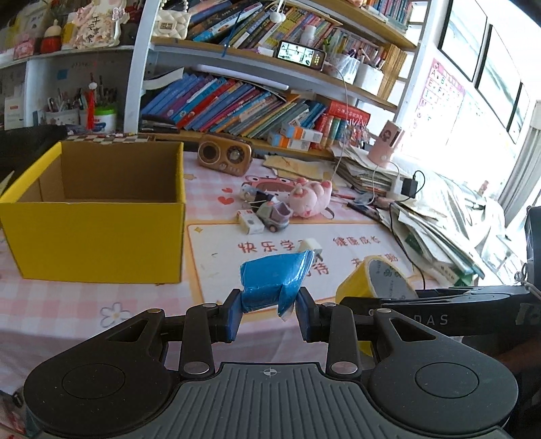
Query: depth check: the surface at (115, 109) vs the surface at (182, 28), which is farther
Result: The surface at (115, 109).
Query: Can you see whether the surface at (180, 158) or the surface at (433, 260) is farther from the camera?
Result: The surface at (433, 260).
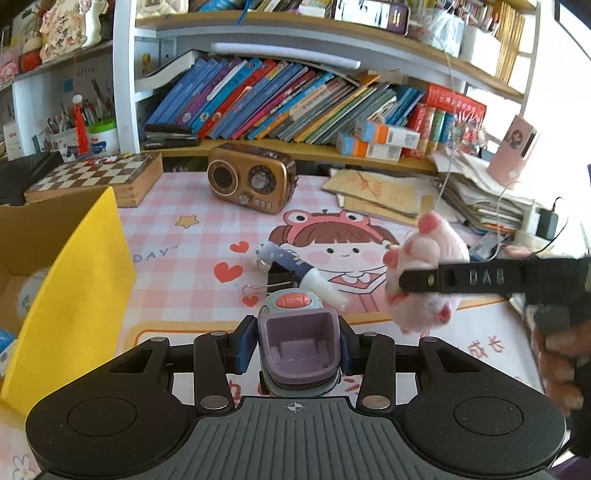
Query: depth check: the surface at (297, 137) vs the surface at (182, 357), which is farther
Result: The surface at (297, 137).
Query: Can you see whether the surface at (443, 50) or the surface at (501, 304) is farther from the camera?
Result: The surface at (443, 50).
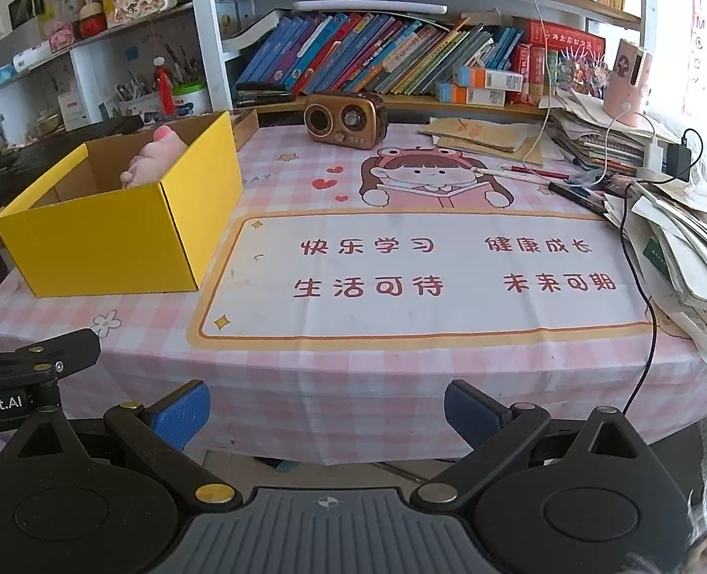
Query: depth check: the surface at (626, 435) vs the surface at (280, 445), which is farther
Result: The surface at (280, 445).
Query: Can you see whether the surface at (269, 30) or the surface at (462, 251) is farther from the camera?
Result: The surface at (269, 30).
